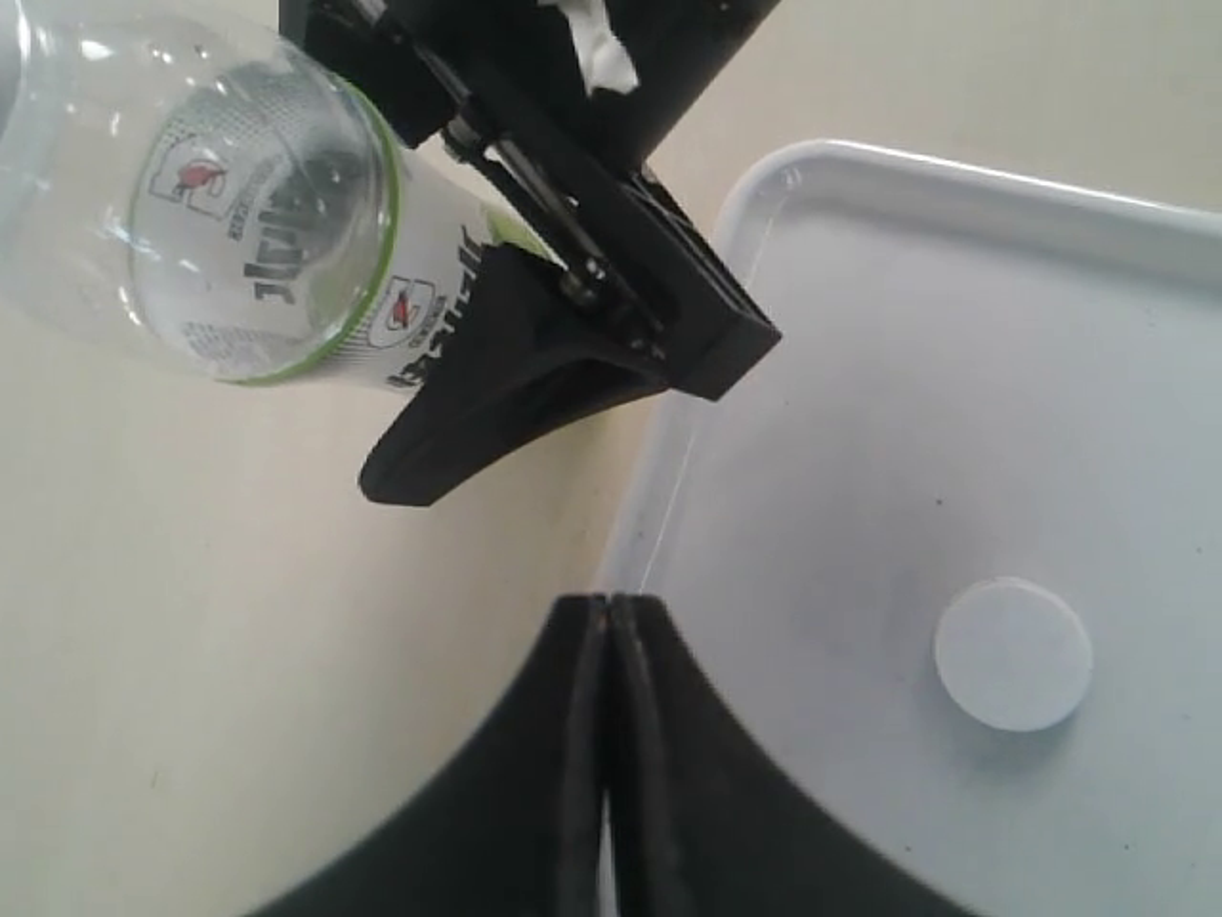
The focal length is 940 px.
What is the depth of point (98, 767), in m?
0.370
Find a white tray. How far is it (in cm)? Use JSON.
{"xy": [860, 383], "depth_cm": 29.0}
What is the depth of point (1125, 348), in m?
0.268
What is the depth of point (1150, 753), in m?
0.254
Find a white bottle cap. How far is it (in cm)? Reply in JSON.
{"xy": [1012, 656], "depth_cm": 26.5}
